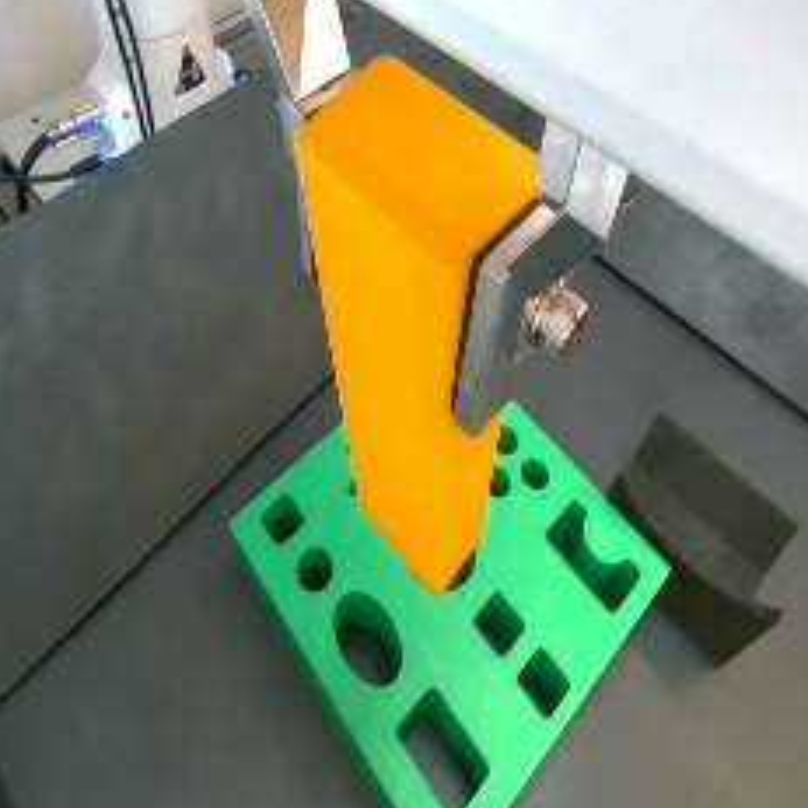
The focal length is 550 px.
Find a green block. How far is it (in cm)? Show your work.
Position in the image: (417, 666)
Edge pixels: (334, 707), (586, 480)
Span in the image = √((586 - 334)² + (707 - 480)²) = 339 px
Actual span ≈ 22.6 cm
Depth = focal length × actual span / span in the image = 550 × 22.6 / 339 = 36.7 cm
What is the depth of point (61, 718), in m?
0.385
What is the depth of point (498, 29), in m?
0.077
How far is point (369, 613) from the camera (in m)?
0.397
